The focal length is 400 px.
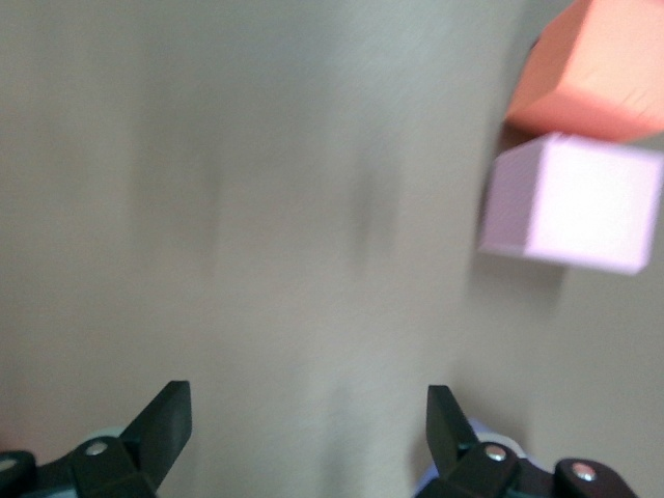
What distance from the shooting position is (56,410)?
0.833ft

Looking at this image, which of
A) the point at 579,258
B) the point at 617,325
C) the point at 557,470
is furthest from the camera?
the point at 617,325

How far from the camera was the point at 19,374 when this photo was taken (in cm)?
25.2

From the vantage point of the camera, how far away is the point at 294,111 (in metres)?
0.253

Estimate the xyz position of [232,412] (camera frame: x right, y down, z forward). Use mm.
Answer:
(-66, 103, 260)

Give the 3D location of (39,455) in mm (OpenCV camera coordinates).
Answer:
(-188, 129, 255)

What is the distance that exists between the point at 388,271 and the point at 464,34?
160mm

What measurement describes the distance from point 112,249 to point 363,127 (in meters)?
0.176

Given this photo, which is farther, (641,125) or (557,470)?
(641,125)

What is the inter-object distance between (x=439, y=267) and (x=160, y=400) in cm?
18.6

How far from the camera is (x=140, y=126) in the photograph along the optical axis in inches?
9.77

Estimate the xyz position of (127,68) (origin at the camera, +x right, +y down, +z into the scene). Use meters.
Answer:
(-0.129, -0.114, 0.246)

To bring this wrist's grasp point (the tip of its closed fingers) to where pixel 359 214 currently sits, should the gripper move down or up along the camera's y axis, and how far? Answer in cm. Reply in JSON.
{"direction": "up", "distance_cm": 8.7}

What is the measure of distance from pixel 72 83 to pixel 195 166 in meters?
0.090

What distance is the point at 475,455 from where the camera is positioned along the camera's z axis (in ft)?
0.340

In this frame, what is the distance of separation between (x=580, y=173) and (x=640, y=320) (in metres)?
0.140

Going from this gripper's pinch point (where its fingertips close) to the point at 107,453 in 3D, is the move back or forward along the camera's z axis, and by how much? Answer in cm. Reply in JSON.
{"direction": "back", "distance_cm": 6.2}

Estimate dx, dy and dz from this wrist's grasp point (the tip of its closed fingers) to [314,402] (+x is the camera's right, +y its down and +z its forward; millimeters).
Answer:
(-3, 35, 98)

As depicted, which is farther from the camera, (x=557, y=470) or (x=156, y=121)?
(x=156, y=121)

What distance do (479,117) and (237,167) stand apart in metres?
0.159

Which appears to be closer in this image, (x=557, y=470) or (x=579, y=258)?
(x=557, y=470)

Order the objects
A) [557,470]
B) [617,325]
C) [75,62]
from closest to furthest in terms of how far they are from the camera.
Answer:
[557,470] < [75,62] < [617,325]

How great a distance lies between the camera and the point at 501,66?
0.850ft

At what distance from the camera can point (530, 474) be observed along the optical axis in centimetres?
10.2

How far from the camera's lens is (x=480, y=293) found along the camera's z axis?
0.869 feet

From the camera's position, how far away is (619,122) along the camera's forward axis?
0.210m

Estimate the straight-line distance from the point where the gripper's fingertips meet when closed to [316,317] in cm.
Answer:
9.8
